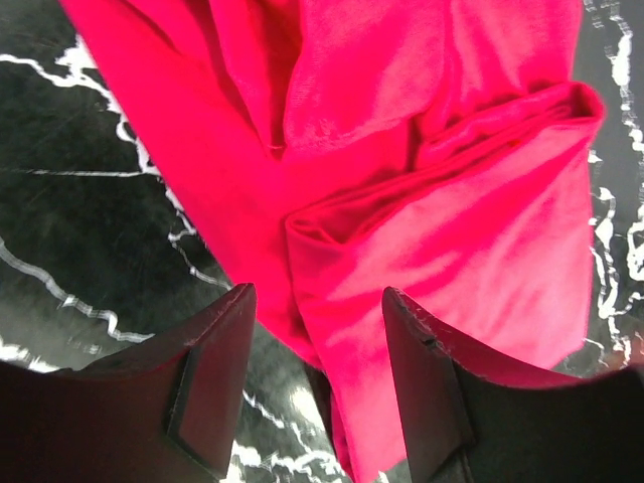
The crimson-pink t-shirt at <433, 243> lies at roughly 18.2cm from the camera.
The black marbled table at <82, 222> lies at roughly 13.5cm from the camera.
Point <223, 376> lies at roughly 10.3cm from the camera.
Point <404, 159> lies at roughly 16.8cm from the camera.
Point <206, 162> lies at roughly 14.1cm from the camera.
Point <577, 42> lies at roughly 20.3cm from the camera.
